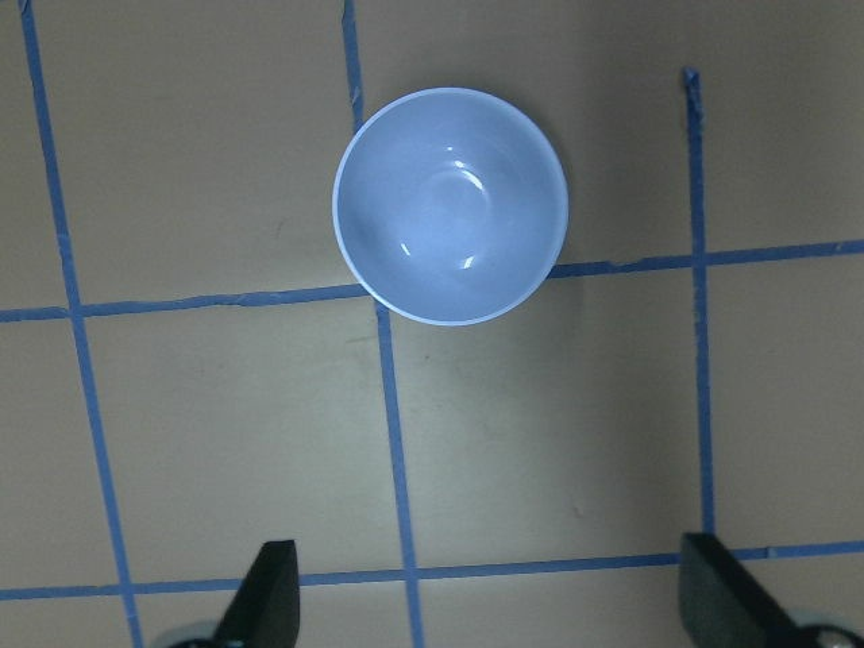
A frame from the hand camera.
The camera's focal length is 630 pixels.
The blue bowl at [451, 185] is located three hundred thirty-three millimetres from the end effector's fingertips.
